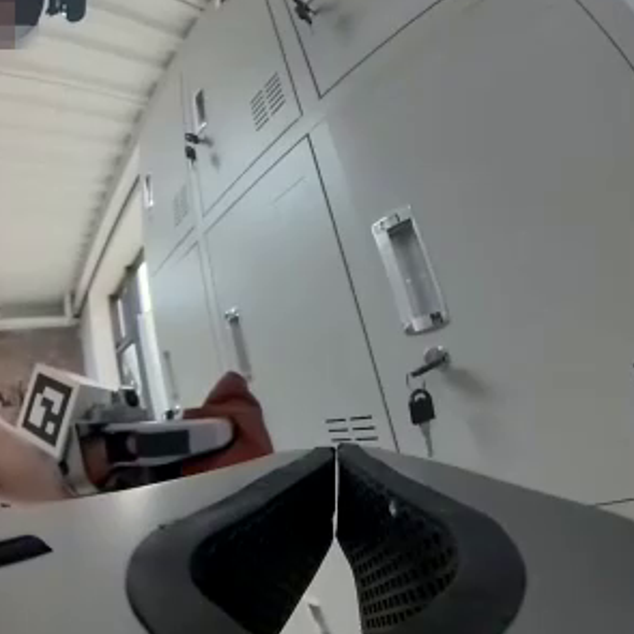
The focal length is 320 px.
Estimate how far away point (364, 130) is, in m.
0.305
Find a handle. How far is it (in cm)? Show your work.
Location: (405, 274)
Endpoints: (390, 214), (429, 330)
Size in pixels = sqrt((429 - 390)**2 + (330 - 214)**2) = 122 px
Physical size ~ 10.8 cm
Depth = focal length * physical size / size in pixels = 320 * 10.8 / 122 = 28.3 cm
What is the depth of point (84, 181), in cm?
209.8
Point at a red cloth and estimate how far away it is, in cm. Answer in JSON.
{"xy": [239, 411], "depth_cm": 25.1}
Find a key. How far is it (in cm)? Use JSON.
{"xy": [422, 392], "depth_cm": 23.9}
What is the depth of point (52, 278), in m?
3.053
